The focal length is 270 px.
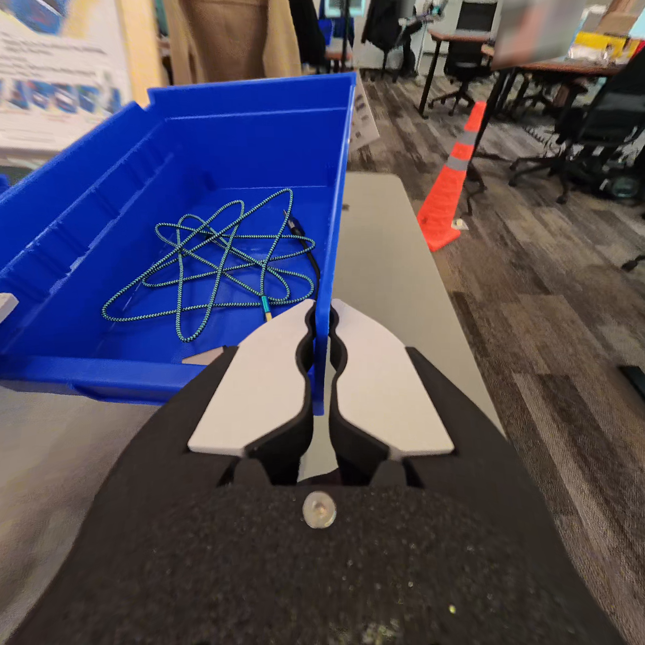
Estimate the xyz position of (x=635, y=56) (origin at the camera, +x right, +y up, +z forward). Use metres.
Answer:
(1.809, 1.537, 1.566)

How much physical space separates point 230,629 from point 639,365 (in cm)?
185.3

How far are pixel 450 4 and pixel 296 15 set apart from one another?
16.428 feet

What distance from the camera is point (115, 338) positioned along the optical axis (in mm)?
220

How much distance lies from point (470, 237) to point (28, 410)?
6.885 ft

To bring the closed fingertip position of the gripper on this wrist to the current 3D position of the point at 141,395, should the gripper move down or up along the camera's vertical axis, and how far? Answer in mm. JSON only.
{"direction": "down", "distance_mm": 50}

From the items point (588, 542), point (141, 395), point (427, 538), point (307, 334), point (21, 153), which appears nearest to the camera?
point (427, 538)

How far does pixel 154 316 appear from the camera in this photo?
22.1 centimetres

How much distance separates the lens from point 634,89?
1.732 metres

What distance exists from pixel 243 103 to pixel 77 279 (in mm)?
223

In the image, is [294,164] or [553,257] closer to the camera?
[294,164]

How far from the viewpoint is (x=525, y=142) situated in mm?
3065

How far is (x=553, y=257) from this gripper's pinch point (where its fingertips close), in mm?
2165

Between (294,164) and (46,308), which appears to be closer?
(46,308)

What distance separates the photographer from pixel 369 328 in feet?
0.343

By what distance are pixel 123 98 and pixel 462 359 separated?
546 millimetres

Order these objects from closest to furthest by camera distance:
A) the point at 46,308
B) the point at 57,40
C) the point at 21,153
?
1. the point at 46,308
2. the point at 57,40
3. the point at 21,153

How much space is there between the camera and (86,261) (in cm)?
20.8

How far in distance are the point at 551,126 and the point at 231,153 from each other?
4853 millimetres

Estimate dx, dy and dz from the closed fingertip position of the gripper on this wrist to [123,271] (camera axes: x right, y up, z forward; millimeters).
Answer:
(-174, 35, 94)

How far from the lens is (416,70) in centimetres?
491.8

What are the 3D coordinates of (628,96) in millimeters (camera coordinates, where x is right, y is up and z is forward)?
(1999, 1473, 1767)

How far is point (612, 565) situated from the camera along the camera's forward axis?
77.6 centimetres

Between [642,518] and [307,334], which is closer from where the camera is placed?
[307,334]

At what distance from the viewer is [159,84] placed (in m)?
0.350

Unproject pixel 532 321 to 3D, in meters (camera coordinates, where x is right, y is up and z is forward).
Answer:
(1.047, 0.004, 1.350)

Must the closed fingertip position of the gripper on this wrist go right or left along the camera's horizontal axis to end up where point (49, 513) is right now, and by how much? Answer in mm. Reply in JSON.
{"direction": "left", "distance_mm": 219}
